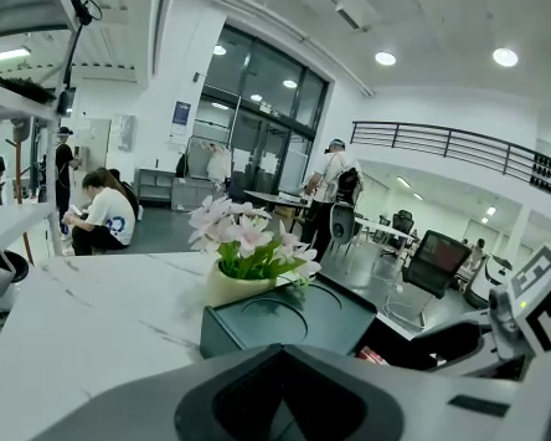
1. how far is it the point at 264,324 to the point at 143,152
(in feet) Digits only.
13.9
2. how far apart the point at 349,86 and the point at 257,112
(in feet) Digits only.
10.5
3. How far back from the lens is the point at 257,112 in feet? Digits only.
14.9
